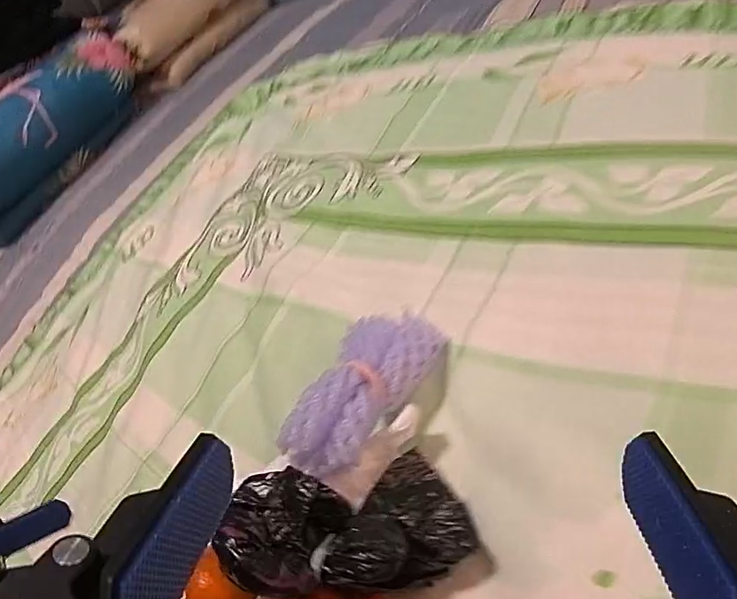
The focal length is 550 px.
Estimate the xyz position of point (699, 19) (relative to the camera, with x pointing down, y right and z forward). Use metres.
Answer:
(-0.335, 0.383, 0.497)

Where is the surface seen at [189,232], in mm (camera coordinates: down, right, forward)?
(-80, -219, 637)

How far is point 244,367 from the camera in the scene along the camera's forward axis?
42.1 centimetres

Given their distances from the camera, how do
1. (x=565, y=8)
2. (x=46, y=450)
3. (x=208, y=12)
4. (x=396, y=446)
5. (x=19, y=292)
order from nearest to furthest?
1. (x=396, y=446)
2. (x=46, y=450)
3. (x=565, y=8)
4. (x=19, y=292)
5. (x=208, y=12)

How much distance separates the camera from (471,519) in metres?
0.252

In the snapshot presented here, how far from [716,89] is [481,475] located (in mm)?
352

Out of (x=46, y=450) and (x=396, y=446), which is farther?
(x=46, y=450)

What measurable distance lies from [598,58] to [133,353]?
21.68 inches

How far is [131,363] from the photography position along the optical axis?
0.507 m

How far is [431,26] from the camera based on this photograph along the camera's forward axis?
90.9 centimetres

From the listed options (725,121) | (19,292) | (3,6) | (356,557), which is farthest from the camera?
(3,6)

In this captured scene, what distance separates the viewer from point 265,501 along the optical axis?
23.8cm

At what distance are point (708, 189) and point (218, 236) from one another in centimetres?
48.5

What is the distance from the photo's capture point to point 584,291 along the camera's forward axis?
1.004 feet

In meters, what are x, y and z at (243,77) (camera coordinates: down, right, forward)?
(-0.541, -0.319, 1.245)

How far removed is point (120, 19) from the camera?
1.448 m

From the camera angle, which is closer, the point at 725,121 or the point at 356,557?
the point at 356,557

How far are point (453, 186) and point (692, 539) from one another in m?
0.396

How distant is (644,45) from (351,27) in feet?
2.770

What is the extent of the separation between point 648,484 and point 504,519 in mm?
163

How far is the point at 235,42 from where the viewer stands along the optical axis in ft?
5.457

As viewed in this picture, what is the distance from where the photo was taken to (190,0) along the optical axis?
154.8cm

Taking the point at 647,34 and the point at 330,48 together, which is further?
the point at 330,48
